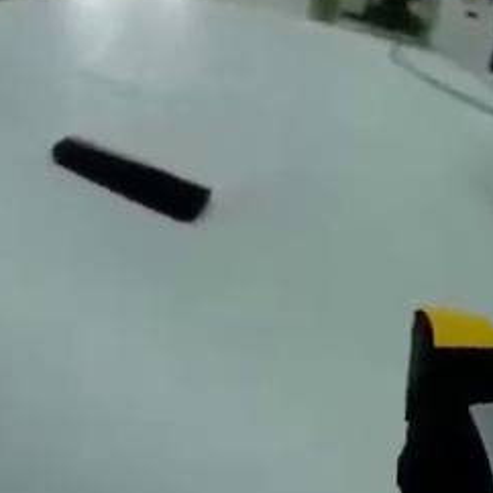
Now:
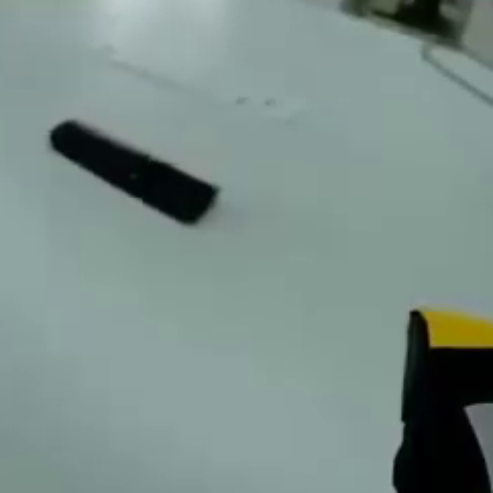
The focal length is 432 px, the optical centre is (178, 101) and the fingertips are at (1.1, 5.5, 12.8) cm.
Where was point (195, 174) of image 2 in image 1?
[188, 178]
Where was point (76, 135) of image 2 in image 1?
[75, 149]
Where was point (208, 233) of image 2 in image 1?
[203, 231]
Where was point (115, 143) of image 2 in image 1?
[112, 155]
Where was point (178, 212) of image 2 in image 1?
[174, 213]
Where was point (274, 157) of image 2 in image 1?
[258, 159]
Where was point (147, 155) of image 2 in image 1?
[143, 164]
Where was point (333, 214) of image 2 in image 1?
[316, 208]
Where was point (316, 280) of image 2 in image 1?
[307, 266]
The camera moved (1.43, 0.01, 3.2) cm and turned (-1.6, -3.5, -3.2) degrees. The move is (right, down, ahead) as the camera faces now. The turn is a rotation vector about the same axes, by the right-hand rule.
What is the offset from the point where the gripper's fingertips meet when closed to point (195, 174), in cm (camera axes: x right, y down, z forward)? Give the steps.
Match in image 1: (188, 178)
Lens distortion: small
Corrected for the turn = (188, 178) rotated by (1.6, 3.5, 3.2) degrees = (210, 167)
Shift in x = 210 - 195 = 15 px
Pixels from centre = 210 - 178 = 32 px
Depth = (focal length * move right - pixels from centre * move ahead) / shift = (432 * 1.43 - 32 * 3.2) / 15 = (617.76 - 102.4) / 15 = 515.36 / 15 = 34.4 cm
Right of the camera = (x - centre x) * depth / focal length = (195 - 178) * 34.4 / 432 = 1.4 cm
Down from the camera = (y - centre y) * depth / focal length = (174 - 101) * 34.4 / 432 = 5.8 cm
From the fingertips = (right, down, depth) - fingertips = (1.4, 5.8, 34.4) - (1.1, 5.5, 12.8) = (0.3, 0.3, 21.6) cm
Would closing now pinch that exact spot? no
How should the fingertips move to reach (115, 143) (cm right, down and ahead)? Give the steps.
Match in image 1: (112, 155)
Lens distortion: small
Corrected for the turn = (112, 155) rotated by (1.6, 3.5, 3.2) degrees = (136, 139)
Shift in x = 136 - 115 = 21 px
Pixels from centre = 136 - 178 = -42 px
Depth = (focal length * move right - pixels from centre * move ahead) / shift = (432 * 1.43 - (-42) * 3.2) / 21 = (617.76 - (-134.4)) / 21 = 752.16 / 21 = 35.8 cm
Right of the camera = (x - centre x) * depth / focal length = (115 - 178) * 35.8 / 432 = -5.2 cm
Down from the camera = (y - centre y) * depth / focal length = (143 - 101) * 35.8 / 432 = 3.5 cm
From the fingertips = (right, down, depth) - fingertips = (-5.2, 3.5, 35.8) - (1.1, 5.5, 12.8) = (-6.3, -2.0, 23.0) cm
Would closing now pinch that exact spot? no
